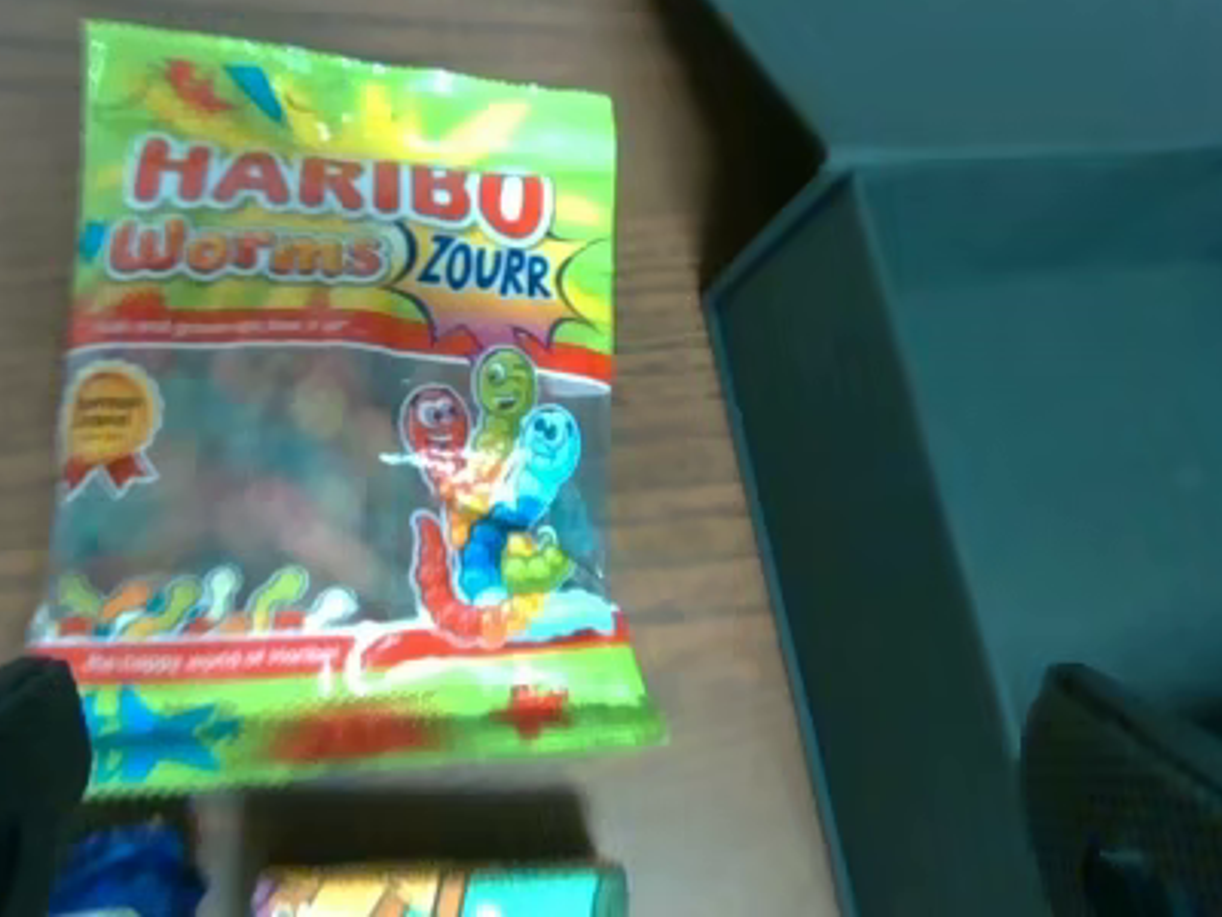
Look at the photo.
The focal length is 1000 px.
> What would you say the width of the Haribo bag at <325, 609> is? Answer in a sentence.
To fit around the Haribo bag at <325, 609>, the fingers should spread 13.2 cm.
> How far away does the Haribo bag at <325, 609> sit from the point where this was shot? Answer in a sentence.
The Haribo bag at <325, 609> lies at roughly 21.9 cm from the camera.
